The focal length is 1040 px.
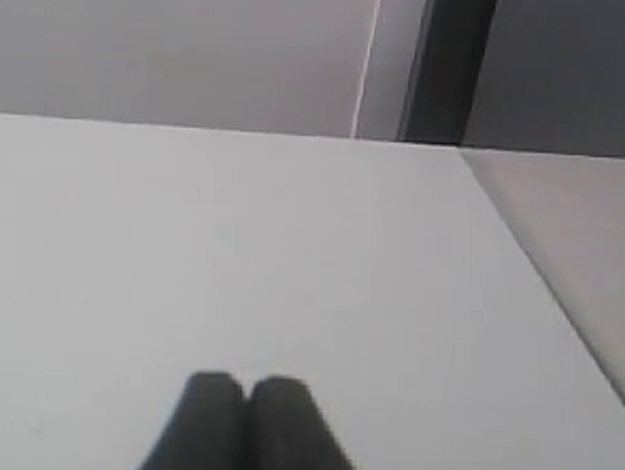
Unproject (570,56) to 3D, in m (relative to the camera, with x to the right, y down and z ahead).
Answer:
(0.272, -0.189, 1.119)

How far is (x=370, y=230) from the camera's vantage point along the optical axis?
647 mm

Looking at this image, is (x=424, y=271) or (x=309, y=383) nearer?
(x=309, y=383)

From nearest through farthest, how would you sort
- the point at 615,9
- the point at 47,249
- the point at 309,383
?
the point at 309,383 < the point at 47,249 < the point at 615,9

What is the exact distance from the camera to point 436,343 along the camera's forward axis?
555 millimetres

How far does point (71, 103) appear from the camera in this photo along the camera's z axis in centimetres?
114.0

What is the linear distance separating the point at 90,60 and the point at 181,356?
680 millimetres

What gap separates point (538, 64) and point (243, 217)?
593mm

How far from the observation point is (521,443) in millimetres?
497

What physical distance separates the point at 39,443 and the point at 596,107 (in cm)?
84.3

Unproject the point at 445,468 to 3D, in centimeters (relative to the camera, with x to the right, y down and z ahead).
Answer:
(5.8, 10.2, 47.3)

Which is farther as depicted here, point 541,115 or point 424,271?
point 541,115

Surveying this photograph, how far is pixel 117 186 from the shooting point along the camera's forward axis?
2.127 feet

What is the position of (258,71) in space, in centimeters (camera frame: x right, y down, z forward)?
(-6.0, -18.3, 115.9)

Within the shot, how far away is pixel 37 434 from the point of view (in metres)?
0.449

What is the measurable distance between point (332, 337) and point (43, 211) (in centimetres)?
19.1

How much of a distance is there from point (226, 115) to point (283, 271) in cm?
61.4

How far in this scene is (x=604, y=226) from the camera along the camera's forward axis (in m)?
0.706

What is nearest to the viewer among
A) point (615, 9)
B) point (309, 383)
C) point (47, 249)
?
point (309, 383)

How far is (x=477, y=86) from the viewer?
3.799 feet

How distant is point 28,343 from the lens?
502 mm

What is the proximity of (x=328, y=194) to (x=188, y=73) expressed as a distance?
51.3cm

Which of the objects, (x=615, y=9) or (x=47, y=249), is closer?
(x=47, y=249)
